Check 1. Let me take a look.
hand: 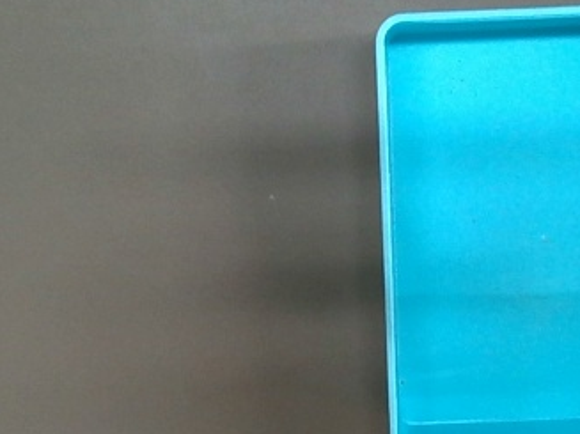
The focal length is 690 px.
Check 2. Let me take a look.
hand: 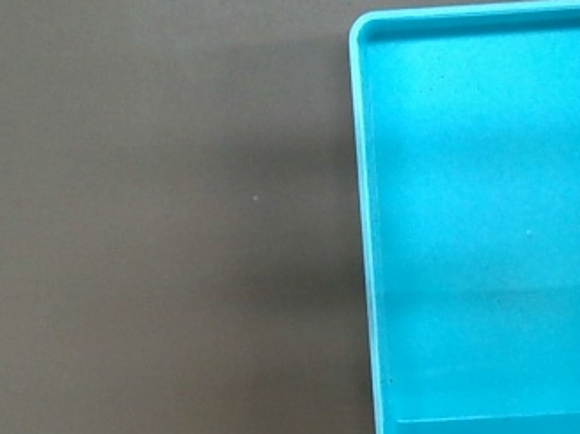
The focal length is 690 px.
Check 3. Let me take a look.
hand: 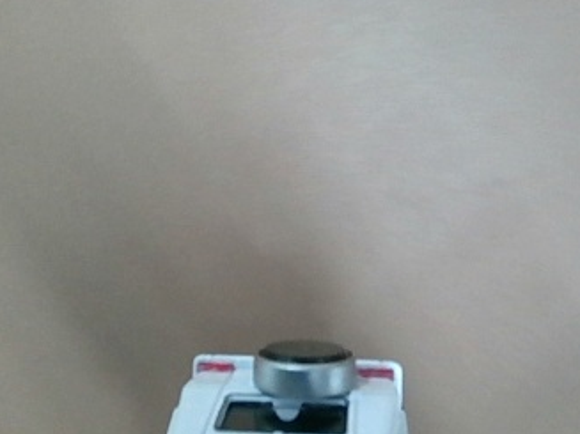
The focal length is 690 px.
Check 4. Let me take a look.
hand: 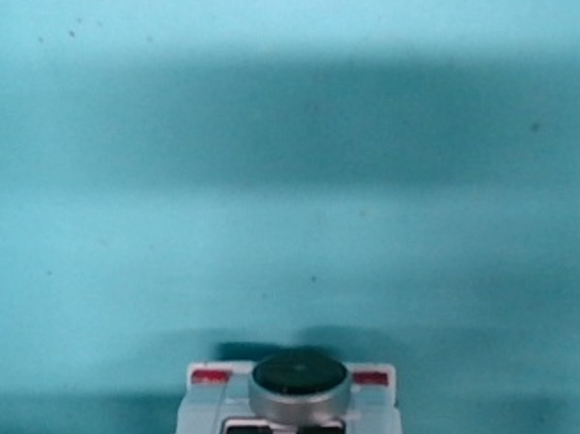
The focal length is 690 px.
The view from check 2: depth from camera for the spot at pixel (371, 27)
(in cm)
39.7 centimeters.
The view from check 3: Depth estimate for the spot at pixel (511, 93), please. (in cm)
25.9 centimeters.
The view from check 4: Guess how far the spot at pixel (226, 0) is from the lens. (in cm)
15.3 centimeters.
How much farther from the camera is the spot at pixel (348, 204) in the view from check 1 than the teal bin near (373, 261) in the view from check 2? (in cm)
7.4 centimeters.
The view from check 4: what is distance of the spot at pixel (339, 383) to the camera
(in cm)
14.7 centimeters.
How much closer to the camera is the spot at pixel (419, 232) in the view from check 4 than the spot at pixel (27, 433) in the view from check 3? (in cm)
11.6 centimeters.
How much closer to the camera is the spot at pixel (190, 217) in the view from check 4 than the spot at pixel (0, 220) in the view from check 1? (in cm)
34.9 centimeters.
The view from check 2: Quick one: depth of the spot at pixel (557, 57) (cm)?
45.1 centimeters.
